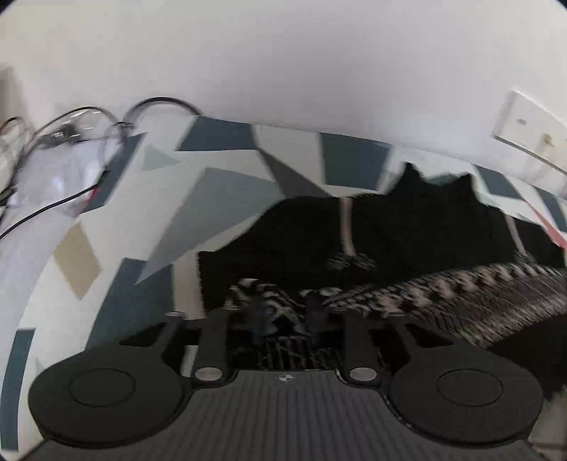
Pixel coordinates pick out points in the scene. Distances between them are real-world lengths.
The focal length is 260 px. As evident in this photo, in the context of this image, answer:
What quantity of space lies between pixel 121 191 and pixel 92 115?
23.9 centimetres

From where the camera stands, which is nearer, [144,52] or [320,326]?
[320,326]

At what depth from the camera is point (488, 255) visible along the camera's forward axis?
224 millimetres

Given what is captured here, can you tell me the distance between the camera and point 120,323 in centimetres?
17.5

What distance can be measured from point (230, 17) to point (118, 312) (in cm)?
36.0

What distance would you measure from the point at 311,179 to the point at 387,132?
16.4 cm

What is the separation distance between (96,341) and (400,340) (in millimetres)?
220

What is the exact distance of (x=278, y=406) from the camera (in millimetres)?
49

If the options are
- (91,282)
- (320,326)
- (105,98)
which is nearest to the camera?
(320,326)

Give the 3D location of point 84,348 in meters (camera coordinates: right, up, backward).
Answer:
(-0.169, -0.097, -0.154)

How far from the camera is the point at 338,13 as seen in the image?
239 mm

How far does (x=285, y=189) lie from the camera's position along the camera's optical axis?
28.0 cm

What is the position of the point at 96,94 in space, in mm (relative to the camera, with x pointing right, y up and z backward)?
(-339, 243, -327)

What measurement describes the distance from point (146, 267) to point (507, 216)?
43.3cm

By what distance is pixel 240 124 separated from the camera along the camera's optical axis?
0.362 metres

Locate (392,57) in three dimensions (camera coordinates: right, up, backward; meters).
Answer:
(0.136, 0.228, -0.271)

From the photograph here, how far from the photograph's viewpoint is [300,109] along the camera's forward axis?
0.358 m

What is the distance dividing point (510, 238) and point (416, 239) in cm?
15.7

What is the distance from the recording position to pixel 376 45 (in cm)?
26.4

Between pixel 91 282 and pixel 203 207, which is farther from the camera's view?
pixel 203 207

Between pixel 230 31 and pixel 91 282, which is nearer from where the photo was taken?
pixel 91 282

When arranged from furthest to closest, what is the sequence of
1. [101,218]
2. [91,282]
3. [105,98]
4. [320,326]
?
[105,98] → [101,218] → [91,282] → [320,326]

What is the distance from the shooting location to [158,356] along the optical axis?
0.204ft
